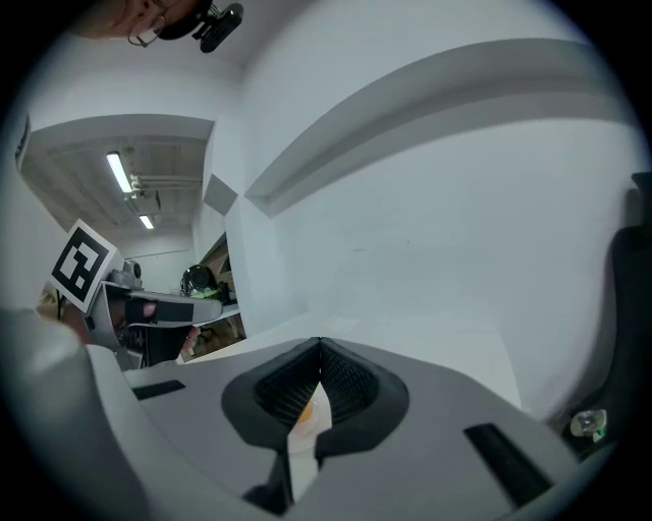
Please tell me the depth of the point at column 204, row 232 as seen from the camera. 223.1 cm
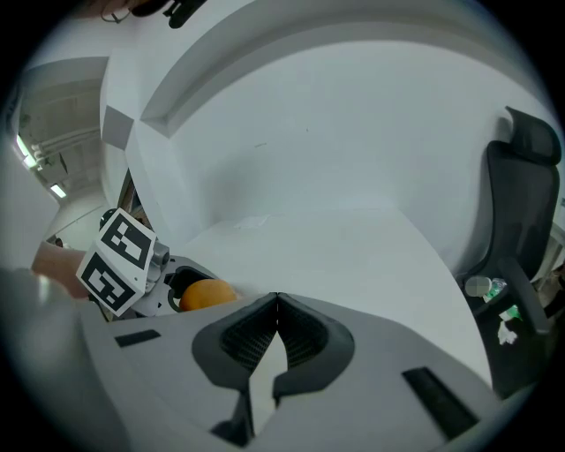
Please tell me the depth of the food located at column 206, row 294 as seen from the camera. 16.1 cm
